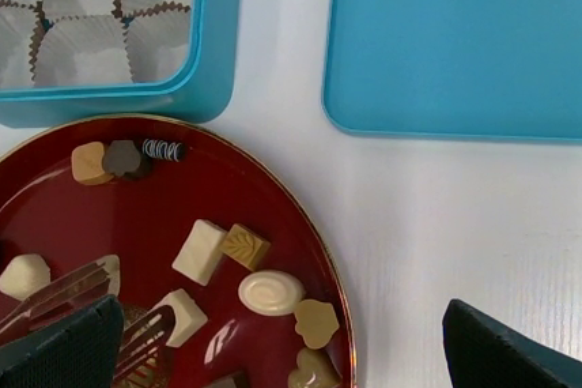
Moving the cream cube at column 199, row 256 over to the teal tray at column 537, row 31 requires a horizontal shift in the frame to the right.
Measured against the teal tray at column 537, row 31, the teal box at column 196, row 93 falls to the left in the image.
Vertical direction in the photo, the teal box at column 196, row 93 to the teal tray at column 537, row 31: up.
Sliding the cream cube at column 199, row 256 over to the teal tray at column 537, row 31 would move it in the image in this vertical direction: up.
